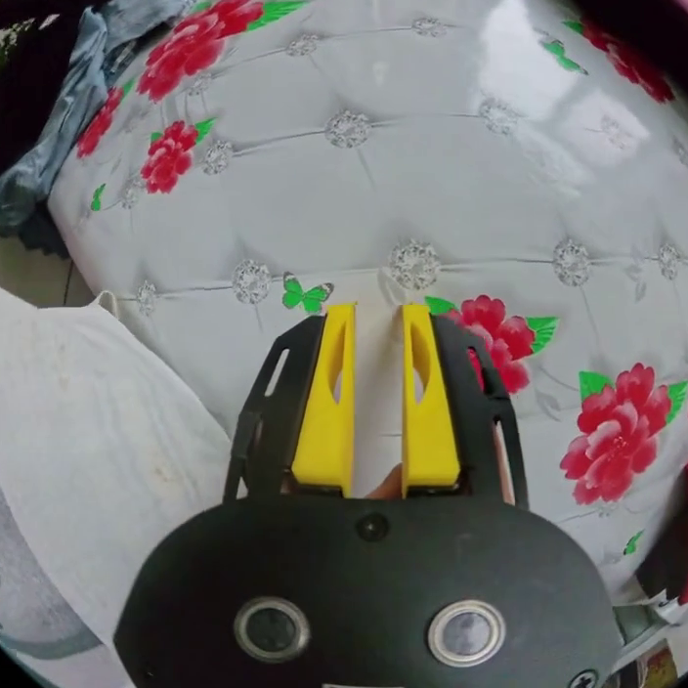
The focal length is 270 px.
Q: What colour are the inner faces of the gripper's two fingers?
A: Bright yellow
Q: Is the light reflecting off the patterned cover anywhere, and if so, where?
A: Yes, there are bright, glossy reflections toward the upper right of the cover.
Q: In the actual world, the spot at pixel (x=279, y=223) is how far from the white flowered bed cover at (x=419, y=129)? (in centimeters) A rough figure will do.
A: roughly 15 centimetres
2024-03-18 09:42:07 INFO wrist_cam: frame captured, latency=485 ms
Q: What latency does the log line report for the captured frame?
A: The log line reports a latency of 485 ms.
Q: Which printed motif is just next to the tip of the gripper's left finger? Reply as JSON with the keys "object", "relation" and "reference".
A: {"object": "printed butterfly", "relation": "next to", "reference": "tip of the gripper's left finger"}
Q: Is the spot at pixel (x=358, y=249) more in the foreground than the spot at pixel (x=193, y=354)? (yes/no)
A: yes
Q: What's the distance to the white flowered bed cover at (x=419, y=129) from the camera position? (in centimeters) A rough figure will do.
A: roughly 18 centimetres
